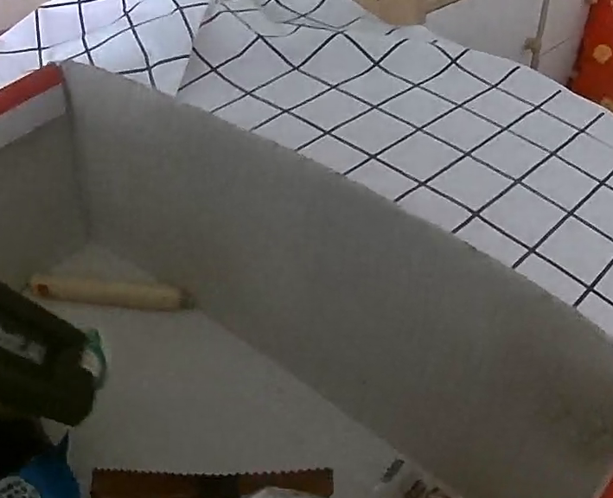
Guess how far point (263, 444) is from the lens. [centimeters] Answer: 24.7 cm
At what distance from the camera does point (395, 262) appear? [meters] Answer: 0.198 m
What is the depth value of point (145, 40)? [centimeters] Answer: 45.0 cm
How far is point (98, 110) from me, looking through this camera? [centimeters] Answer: 27.2 cm
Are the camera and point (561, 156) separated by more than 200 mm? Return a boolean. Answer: True
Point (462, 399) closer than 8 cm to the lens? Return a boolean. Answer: False
